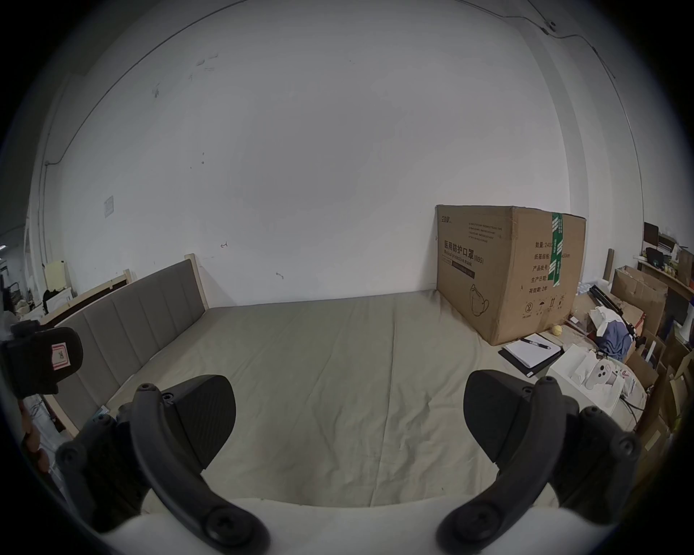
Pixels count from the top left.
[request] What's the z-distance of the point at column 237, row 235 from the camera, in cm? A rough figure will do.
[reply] 109
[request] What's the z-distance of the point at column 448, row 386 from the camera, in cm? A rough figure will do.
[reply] 49
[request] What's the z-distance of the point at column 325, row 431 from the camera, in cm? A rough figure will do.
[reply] 40
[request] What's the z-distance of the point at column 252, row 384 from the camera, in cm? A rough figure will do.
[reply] 56
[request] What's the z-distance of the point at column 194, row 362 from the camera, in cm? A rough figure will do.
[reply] 65
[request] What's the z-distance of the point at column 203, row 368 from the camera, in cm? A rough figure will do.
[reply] 62
